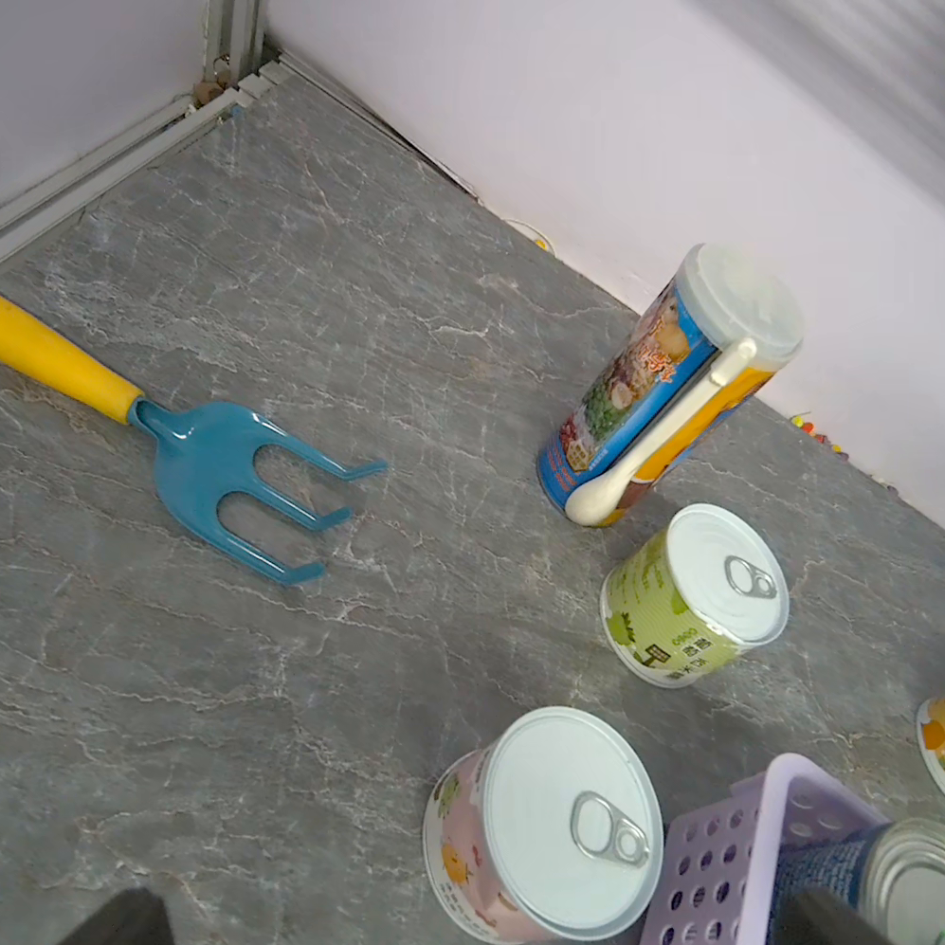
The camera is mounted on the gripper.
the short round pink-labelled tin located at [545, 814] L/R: right
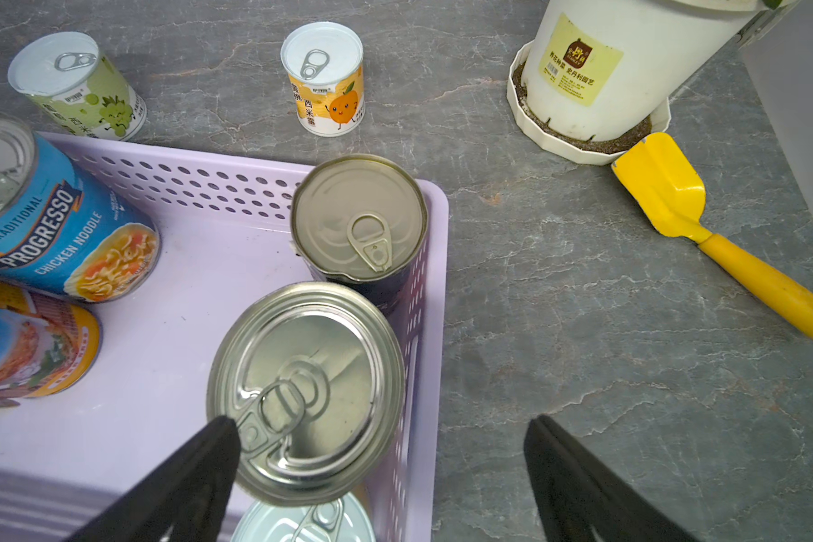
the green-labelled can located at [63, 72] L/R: left
